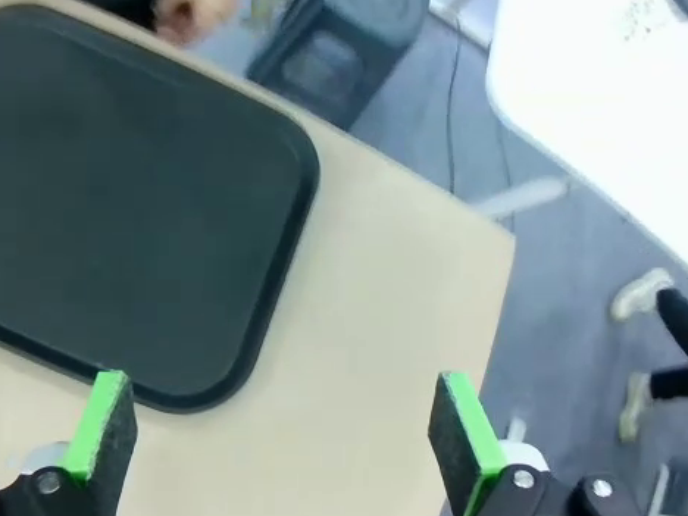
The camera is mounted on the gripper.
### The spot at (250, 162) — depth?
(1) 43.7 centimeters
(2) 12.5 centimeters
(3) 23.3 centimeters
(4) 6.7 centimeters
(1) 43.7 centimeters

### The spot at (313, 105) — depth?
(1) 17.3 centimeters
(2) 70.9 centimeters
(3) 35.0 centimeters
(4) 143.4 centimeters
(4) 143.4 centimeters

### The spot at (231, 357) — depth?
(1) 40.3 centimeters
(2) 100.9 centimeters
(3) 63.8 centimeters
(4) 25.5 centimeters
(1) 40.3 centimeters

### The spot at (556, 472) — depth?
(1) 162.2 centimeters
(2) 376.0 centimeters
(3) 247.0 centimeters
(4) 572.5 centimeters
(1) 162.2 centimeters

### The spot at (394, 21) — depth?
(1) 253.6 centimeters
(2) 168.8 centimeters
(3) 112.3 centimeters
(3) 112.3 centimeters

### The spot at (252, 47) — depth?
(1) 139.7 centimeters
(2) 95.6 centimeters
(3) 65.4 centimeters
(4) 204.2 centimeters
(1) 139.7 centimeters

